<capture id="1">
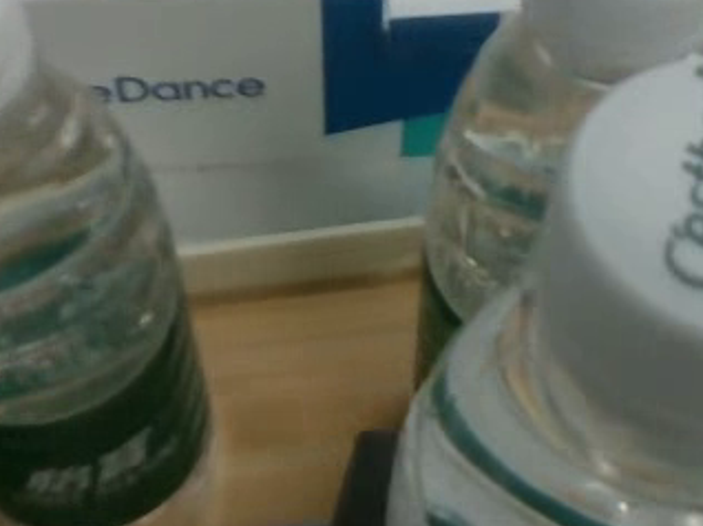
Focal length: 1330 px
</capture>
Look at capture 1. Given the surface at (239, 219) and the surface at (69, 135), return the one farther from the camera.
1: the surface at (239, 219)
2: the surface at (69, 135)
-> 1
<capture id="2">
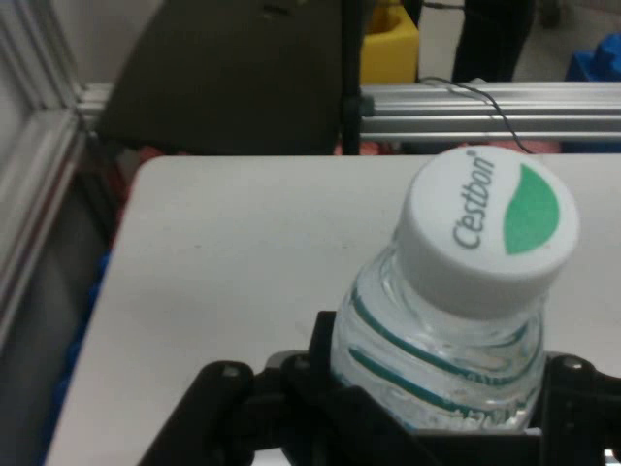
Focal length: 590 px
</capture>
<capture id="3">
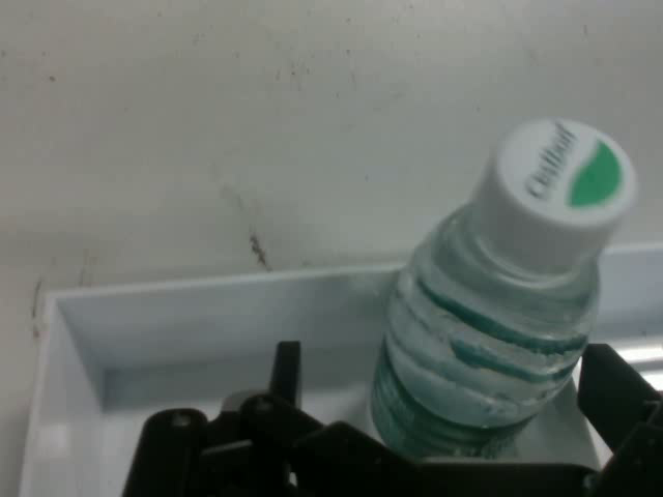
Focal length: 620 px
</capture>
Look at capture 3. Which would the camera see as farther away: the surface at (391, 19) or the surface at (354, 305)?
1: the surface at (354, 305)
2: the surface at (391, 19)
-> 2
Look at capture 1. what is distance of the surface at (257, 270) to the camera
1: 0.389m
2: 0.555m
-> 1
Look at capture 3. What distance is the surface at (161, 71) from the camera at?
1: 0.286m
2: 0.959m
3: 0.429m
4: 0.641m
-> 3
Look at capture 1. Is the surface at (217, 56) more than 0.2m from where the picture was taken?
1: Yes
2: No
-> 1
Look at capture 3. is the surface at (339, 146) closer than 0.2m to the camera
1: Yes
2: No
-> 2
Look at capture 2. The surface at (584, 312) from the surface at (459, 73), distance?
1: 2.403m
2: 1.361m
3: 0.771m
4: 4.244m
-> 3
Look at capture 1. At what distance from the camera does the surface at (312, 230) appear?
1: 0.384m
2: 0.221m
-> 1
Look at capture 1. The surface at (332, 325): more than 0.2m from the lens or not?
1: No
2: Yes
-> 2
